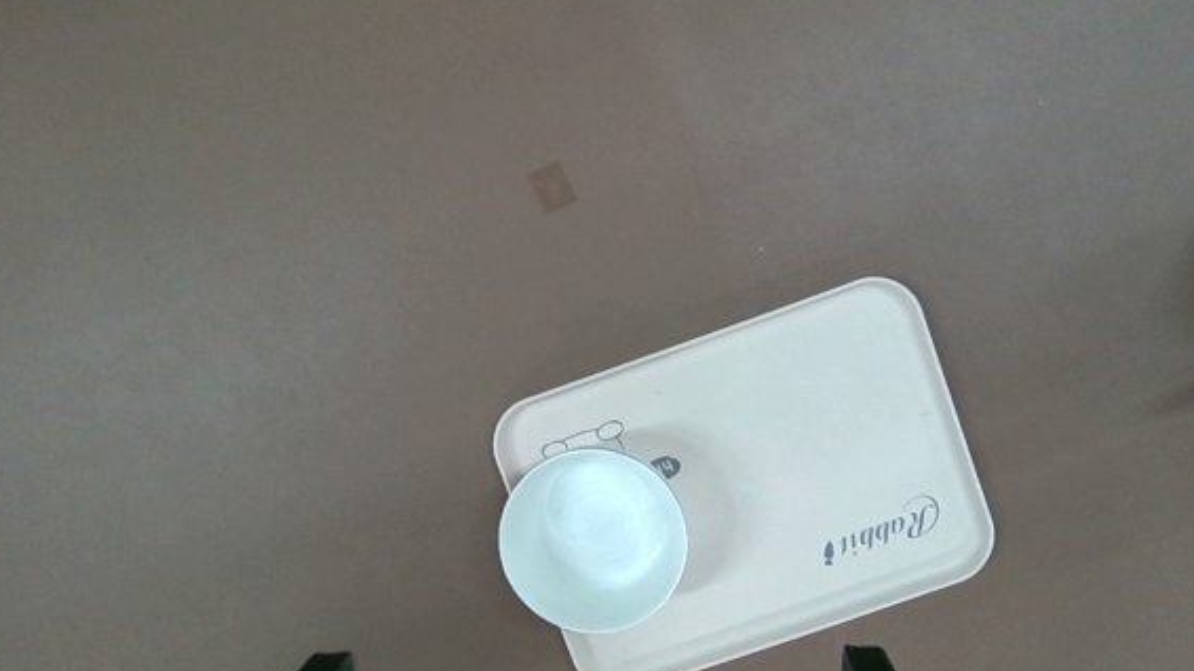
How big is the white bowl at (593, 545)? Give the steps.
Physical span ≈ 11.8 cm
Opposite edges: (501, 540), (686, 540)
Span in the image = 686 − 501 = 185 px
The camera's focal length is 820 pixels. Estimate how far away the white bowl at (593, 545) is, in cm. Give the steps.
Distance = focal length × physical span ÷ span in the image = 820 × 11.8 ÷ 185 = 52.3 cm
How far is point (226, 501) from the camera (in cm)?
57.9
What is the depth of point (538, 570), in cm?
53.5
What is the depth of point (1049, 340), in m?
0.551
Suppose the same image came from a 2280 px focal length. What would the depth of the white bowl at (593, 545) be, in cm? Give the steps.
Distance = focal length × physical span ÷ span in the image = 2280 × 11.8 ÷ 185 = 145.4 cm
